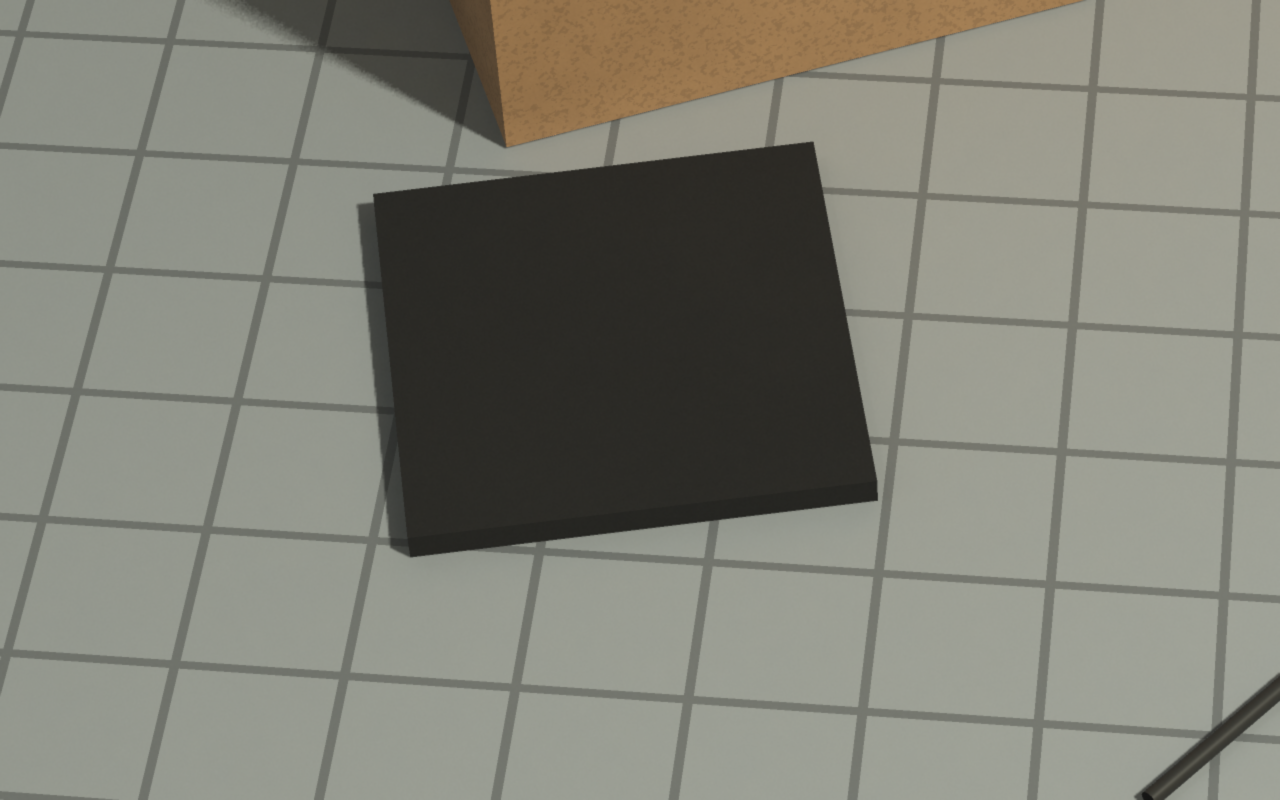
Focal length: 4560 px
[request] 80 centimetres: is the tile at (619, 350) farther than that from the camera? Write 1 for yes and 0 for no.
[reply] 1
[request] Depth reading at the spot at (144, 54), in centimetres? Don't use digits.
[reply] one hundred fourteen centimetres
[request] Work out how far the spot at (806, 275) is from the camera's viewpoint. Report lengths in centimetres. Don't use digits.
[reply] one hundred seven centimetres
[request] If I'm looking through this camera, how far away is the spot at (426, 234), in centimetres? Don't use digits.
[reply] one hundred eight centimetres
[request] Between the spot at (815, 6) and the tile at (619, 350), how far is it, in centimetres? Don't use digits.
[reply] eleven centimetres
